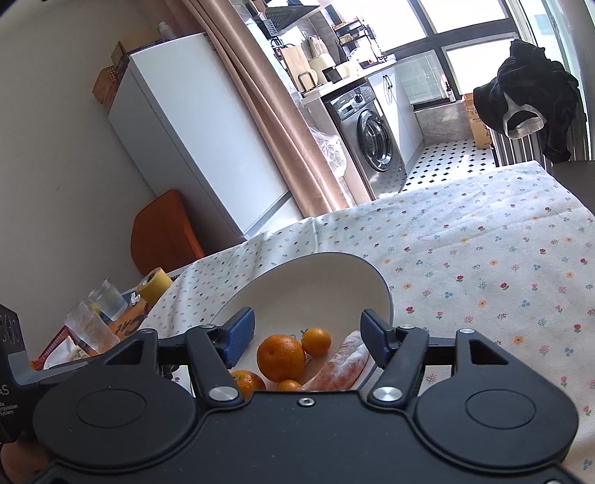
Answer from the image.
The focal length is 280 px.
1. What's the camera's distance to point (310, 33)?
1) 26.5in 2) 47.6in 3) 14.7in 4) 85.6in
4) 85.6in
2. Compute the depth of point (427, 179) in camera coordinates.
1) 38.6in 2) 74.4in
2) 74.4in
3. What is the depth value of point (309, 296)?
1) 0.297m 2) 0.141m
1) 0.297m
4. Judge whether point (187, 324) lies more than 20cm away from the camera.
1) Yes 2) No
1) Yes
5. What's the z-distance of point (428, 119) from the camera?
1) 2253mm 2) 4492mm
1) 2253mm
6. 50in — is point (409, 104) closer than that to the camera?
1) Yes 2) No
2) No
